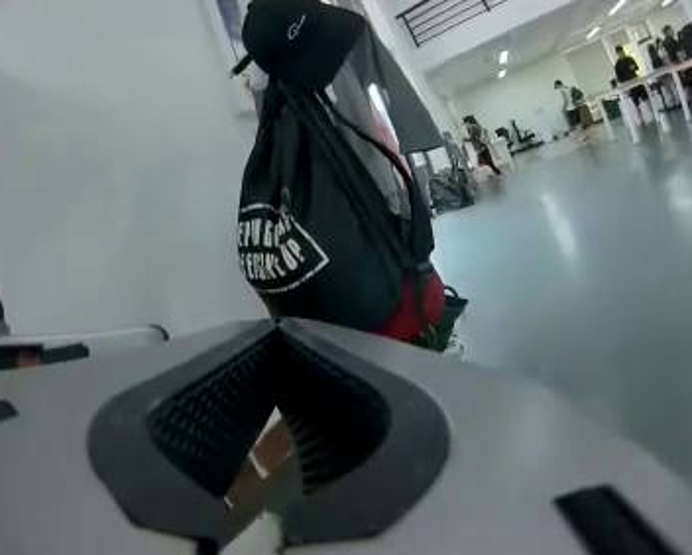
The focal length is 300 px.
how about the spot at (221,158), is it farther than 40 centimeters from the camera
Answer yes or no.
Yes
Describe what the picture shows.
A gripper is in the foreground of a large indoor room, with a black drawstring bag and a cap hanging by a white wall and people near white tables in the background.
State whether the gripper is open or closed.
Closed, with the tips touching.
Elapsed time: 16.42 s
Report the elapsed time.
16.42 s
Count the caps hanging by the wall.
There is one cap hanging by the wall.
